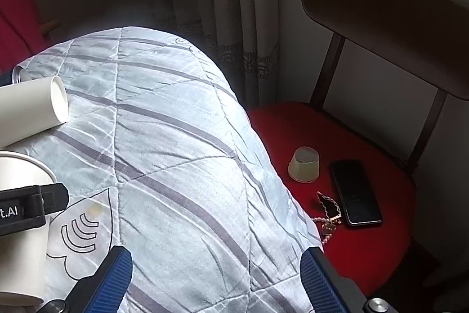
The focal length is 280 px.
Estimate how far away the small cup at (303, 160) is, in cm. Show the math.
Real span ≈ 7.0 cm
Edges: (303, 146), (303, 182)
Span in pixels = 182 - 146 = 36 px
Depth = focal length × real span / span in pixels = 280 × 7.0 / 36 = 54.4 cm
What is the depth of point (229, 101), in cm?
25.8
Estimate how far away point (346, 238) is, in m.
0.436
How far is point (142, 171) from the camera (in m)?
0.204
